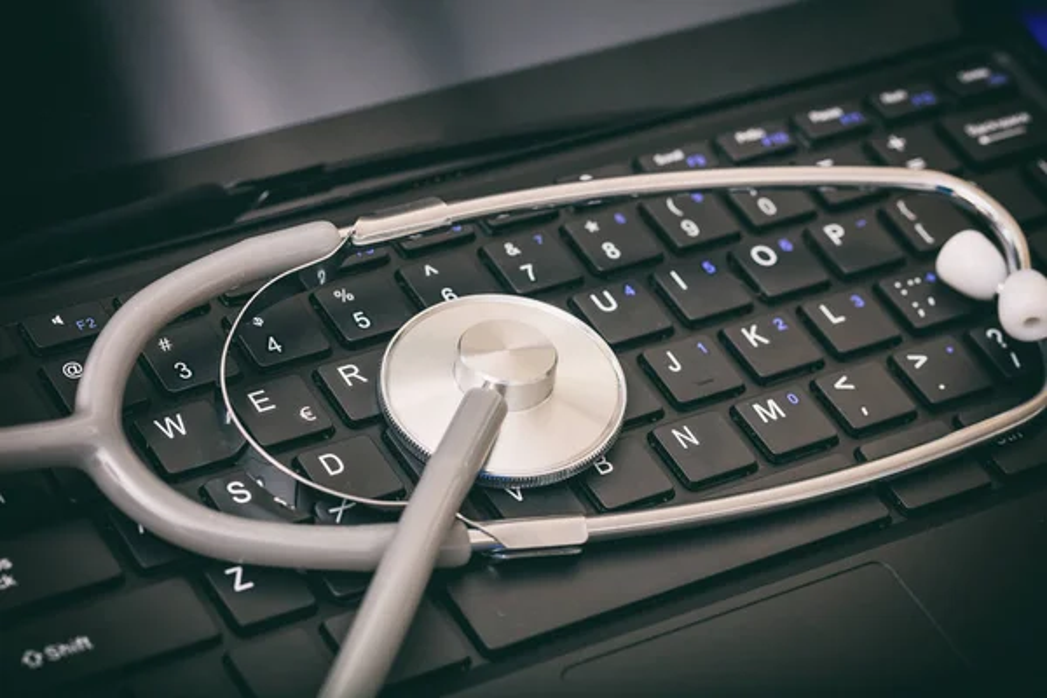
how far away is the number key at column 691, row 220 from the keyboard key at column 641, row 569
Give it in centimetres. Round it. 9
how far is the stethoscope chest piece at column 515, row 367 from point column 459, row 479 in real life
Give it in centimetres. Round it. 3
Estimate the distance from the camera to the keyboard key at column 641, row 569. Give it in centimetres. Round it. 38
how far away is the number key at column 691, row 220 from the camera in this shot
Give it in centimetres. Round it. 43
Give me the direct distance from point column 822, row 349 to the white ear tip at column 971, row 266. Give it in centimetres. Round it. 4
